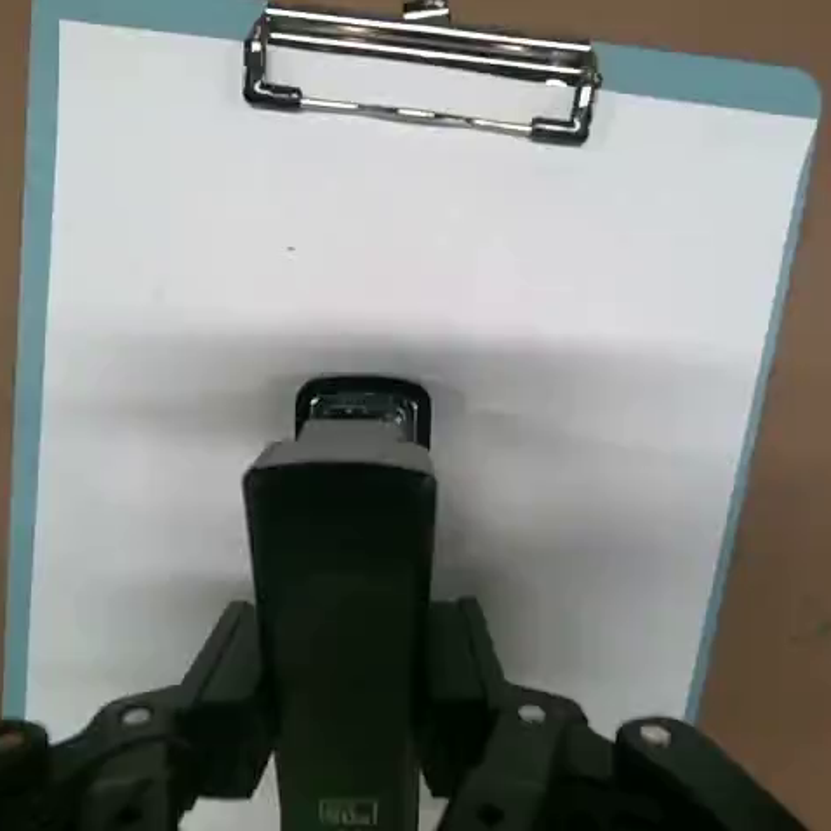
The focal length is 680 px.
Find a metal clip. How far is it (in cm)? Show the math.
Position in the image: (421, 39)
Edge pixels: (247, 39), (601, 82)
Size in pixels = sqrt((601 - 247)^2 + (82 - 39)^2) = 357 px
Physical size: about 9.6 cm
Distance from the camera = focal length * physical size / size in pixels = 680 * 9.6 / 357 = 18.3 cm
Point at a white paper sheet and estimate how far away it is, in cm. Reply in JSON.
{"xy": [572, 296], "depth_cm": 19.4}
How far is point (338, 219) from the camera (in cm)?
19.2
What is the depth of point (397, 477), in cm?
10.6
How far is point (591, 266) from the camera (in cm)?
19.2
